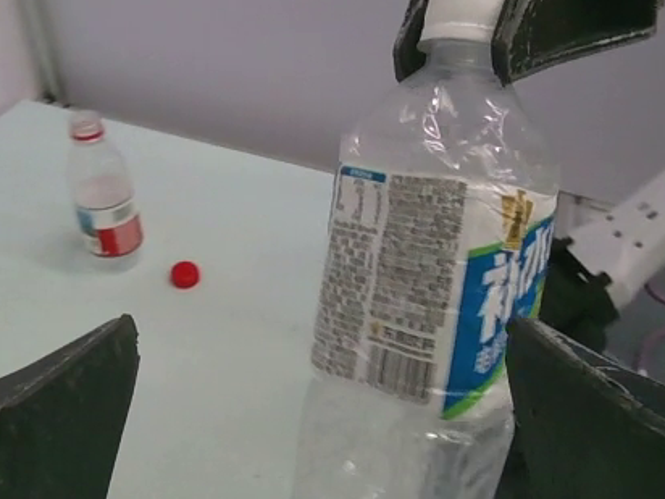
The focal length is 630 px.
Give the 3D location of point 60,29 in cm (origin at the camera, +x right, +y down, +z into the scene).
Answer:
(-40.3, -32.5, 92.9)

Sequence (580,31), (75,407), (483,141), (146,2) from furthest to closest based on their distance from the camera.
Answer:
(146,2) → (580,31) → (483,141) → (75,407)

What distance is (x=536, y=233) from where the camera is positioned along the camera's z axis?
0.198m

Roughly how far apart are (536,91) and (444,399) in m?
0.662

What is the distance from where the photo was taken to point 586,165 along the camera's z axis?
80.7cm

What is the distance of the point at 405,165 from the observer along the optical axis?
0.191m

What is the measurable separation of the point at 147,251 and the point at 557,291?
447mm

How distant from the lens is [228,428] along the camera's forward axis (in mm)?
561

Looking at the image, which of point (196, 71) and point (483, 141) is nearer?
point (483, 141)

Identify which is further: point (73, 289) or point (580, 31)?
point (73, 289)

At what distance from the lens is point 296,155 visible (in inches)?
36.87

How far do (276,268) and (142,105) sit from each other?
42.1 cm

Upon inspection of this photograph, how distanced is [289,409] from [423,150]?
43.4cm

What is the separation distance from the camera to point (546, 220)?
20.1cm

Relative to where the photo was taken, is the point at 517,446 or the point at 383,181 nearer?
the point at 383,181

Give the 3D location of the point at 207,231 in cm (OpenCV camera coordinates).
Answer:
(-14.9, -2.1, 75.2)

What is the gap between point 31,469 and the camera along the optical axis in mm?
97

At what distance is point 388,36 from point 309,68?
0.120 m

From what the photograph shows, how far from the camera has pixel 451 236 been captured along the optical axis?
0.184 m

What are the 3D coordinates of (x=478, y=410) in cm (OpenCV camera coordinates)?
(4.5, 5.0, 19.3)

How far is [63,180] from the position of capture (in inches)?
31.66

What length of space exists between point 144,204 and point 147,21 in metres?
0.278

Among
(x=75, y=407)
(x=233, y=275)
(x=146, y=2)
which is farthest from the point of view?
(x=146, y=2)
